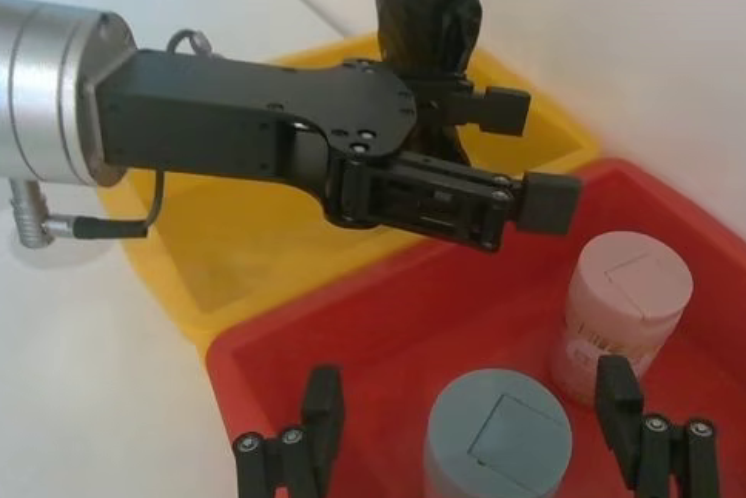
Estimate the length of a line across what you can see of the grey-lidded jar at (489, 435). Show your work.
Actual span ≈ 4.9 cm
Endpoints: (427, 435), (572, 435)
Span in pixels = 572 − 427 = 145 px
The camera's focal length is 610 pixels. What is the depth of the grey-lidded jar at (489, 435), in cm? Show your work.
Distance from the camera = focal length × actual span ÷ span in pixels = 610 × 4.9 ÷ 145 = 20.6 cm
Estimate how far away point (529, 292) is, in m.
0.346
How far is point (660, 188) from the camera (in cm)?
32.5
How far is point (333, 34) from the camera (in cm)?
53.5
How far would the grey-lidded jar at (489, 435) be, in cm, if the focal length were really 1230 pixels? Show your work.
Distance from the camera = focal length × actual span ÷ span in pixels = 1230 × 4.9 ÷ 145 = 41.6 cm
